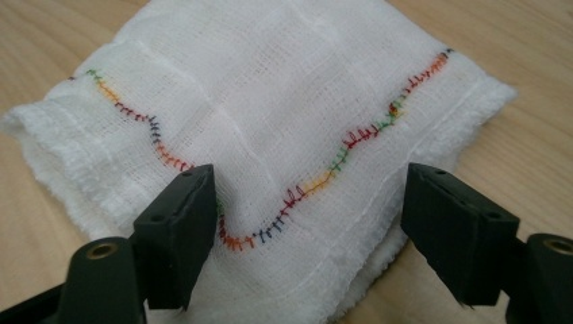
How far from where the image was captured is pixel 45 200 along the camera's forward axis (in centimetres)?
11.7

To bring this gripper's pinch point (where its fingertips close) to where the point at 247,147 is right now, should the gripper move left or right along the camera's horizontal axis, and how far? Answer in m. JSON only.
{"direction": "left", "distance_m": 0.022}

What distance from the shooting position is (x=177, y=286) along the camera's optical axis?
6.2 centimetres

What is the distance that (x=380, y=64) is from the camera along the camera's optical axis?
0.355ft

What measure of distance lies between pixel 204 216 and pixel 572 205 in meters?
0.131

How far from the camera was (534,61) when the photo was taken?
13.8 centimetres

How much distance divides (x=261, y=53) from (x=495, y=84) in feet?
0.280

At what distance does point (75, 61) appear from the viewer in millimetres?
149

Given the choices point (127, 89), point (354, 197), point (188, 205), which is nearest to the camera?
point (188, 205)

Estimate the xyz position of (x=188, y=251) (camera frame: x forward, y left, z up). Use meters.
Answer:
(0.068, 0.023, -0.021)

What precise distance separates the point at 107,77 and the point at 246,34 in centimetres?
6.0

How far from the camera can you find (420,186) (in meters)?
0.079

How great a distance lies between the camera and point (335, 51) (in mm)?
110

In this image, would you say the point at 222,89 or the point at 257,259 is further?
the point at 222,89

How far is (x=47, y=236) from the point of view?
0.363 feet

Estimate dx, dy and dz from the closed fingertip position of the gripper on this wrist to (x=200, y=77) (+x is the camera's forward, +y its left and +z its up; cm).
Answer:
(0.2, 4.2, 3.9)

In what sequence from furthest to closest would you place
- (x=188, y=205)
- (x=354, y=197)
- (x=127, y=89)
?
(x=127, y=89) → (x=354, y=197) → (x=188, y=205)

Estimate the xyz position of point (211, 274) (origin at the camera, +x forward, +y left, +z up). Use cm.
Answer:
(8.8, 2.2, -3.4)

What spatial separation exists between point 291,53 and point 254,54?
1.4 centimetres

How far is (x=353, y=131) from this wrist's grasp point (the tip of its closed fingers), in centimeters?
2.5

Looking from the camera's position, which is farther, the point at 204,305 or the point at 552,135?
the point at 552,135

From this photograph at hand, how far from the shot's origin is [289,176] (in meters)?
0.097

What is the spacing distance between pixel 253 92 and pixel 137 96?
4.6cm

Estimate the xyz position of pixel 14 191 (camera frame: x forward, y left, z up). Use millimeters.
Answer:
(119, 111, -12)

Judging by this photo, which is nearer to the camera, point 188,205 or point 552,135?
point 188,205

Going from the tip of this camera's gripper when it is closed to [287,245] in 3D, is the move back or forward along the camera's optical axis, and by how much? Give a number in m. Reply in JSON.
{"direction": "back", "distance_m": 0.024}

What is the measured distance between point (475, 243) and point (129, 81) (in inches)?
4.99
